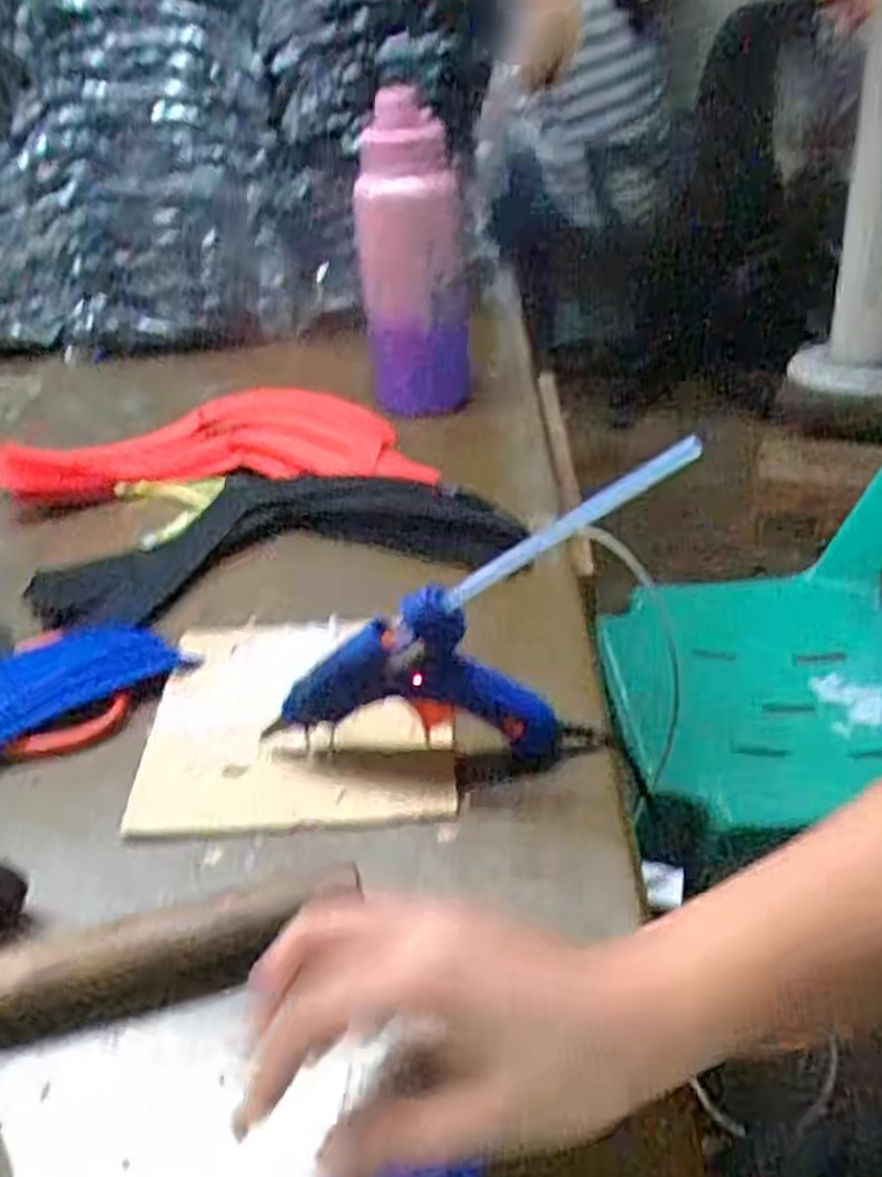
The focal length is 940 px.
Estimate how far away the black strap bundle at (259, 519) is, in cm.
67.6
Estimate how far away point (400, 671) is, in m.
0.435
